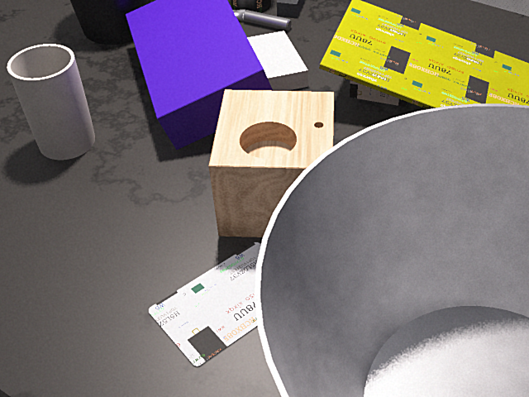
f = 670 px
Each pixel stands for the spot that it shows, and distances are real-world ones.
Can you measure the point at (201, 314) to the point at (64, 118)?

Roughly 18.7cm.

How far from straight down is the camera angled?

Roughly 45°.

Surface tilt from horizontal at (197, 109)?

Roughly 90°.

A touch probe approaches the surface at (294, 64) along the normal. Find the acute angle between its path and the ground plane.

Roughly 90°.

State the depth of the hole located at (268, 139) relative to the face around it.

Roughly 1.6cm.

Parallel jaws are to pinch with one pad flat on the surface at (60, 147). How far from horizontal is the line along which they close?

Roughly 2°.

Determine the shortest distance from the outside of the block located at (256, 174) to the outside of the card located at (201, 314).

Roughly 0.5cm.

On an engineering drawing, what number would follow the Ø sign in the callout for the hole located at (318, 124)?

Roughly 0.6cm.

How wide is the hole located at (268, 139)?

Roughly 3.7cm.

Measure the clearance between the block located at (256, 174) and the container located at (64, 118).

Roughly 11.0cm.

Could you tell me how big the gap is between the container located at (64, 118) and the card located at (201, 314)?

Roughly 15.9cm.

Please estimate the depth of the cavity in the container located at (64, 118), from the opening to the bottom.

Roughly 6.8cm.

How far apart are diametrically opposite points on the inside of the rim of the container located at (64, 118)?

Roughly 4.1cm.

